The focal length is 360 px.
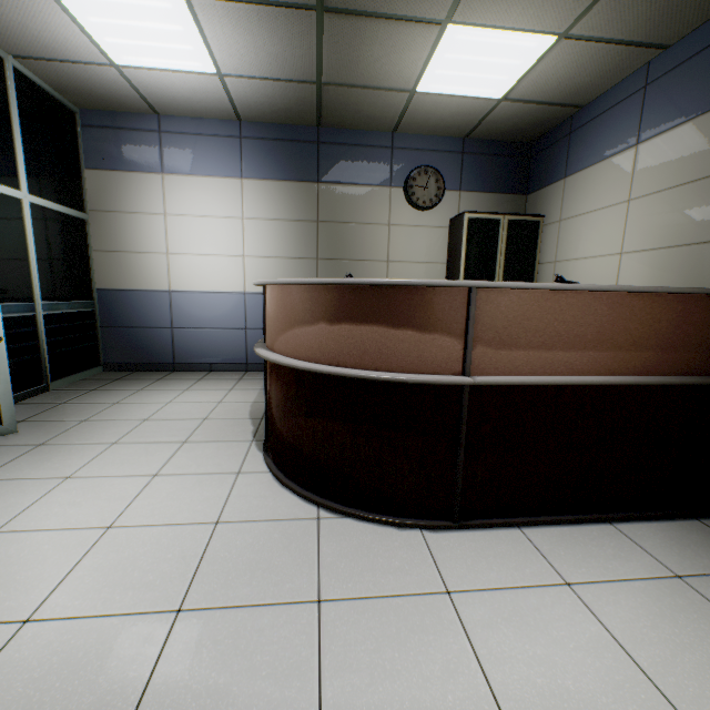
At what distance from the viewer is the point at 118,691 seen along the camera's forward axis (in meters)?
1.01

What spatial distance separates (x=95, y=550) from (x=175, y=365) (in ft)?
12.4

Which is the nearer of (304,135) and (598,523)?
(598,523)

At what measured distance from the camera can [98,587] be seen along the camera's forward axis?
1.37m

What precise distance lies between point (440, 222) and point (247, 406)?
3.66 m

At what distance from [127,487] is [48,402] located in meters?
2.30

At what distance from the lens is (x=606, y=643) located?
1191mm

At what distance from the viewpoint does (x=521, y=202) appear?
5145 millimetres

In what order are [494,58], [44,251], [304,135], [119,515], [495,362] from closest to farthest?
[495,362]
[119,515]
[494,58]
[44,251]
[304,135]

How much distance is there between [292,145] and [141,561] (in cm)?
484

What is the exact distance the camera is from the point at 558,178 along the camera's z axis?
4.47 meters

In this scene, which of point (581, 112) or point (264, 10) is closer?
point (264, 10)

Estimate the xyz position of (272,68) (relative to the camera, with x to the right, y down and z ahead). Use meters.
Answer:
(-0.81, -2.80, 3.47)

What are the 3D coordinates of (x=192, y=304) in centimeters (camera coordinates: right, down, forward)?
(-224, -70, 490)

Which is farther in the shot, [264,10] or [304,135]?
[304,135]

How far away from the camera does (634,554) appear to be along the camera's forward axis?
1.62 meters

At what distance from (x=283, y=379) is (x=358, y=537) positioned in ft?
3.02

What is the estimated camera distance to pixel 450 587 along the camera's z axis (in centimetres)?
141

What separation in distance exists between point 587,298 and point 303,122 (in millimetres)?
4358

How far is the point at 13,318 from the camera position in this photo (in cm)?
348

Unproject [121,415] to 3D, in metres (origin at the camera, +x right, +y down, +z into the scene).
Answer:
(-2.12, 0.55, 3.22)

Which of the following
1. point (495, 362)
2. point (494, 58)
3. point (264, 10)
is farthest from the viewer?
point (494, 58)

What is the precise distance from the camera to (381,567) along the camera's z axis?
150 centimetres
